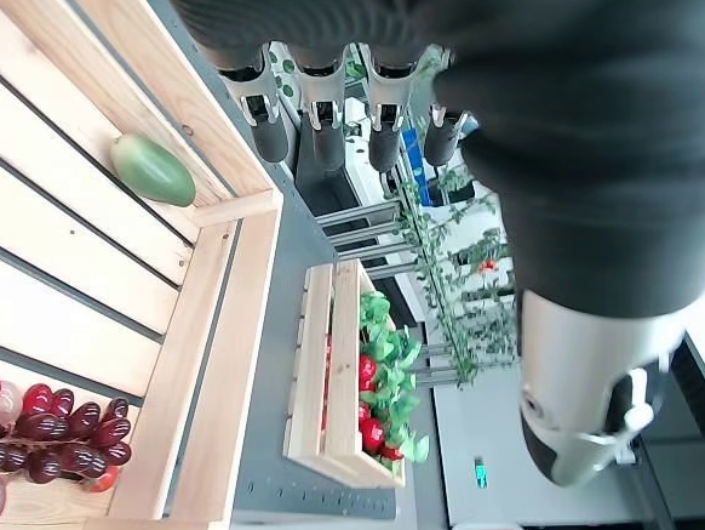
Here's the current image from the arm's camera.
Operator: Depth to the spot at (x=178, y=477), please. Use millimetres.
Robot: 364
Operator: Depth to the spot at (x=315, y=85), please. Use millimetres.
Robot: 152
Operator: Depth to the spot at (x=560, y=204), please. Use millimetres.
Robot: 62
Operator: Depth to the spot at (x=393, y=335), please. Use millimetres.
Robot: 891
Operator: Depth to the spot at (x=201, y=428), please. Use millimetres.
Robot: 392
